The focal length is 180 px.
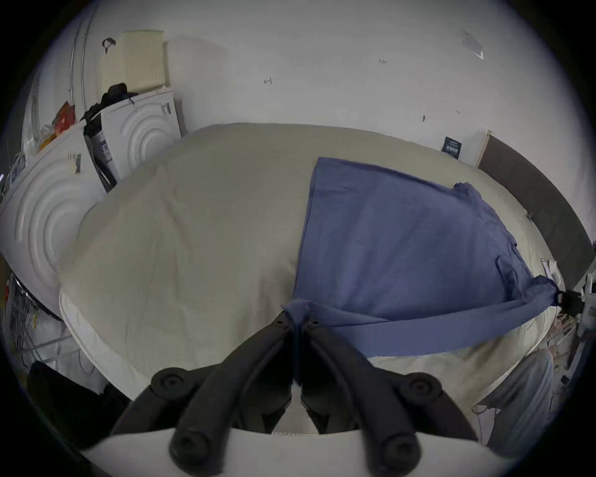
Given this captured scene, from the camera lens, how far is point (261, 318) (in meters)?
0.172

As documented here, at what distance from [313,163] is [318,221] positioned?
0.228 m

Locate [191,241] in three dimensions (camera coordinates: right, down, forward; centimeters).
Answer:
(-16.6, 0.3, 24.0)

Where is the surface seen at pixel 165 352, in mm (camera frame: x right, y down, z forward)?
(-146, 124, 130)

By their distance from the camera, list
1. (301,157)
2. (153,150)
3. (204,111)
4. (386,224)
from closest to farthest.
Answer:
(386,224) → (301,157) → (153,150) → (204,111)

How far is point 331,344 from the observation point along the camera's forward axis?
0.072 meters

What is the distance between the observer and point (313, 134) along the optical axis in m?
0.665

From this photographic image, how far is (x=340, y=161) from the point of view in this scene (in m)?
0.417

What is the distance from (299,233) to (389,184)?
0.251m

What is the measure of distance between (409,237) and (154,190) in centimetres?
57.8

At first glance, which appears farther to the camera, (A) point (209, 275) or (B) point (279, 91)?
(B) point (279, 91)

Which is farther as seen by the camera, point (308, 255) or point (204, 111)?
point (204, 111)

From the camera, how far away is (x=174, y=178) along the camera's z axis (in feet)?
1.264

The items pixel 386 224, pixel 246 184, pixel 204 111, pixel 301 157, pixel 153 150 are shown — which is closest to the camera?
pixel 386 224

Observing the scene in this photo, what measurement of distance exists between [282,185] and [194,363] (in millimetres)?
328

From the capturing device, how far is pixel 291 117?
89.0cm

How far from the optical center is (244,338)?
0.155m

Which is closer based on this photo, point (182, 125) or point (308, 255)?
point (308, 255)

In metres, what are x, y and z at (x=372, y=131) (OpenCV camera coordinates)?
(0.431, -0.631, 0.853)

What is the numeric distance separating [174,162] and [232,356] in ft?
2.122

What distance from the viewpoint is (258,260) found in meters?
0.223

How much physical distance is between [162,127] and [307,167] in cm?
95.8

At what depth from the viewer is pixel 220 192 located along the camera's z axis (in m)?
0.330
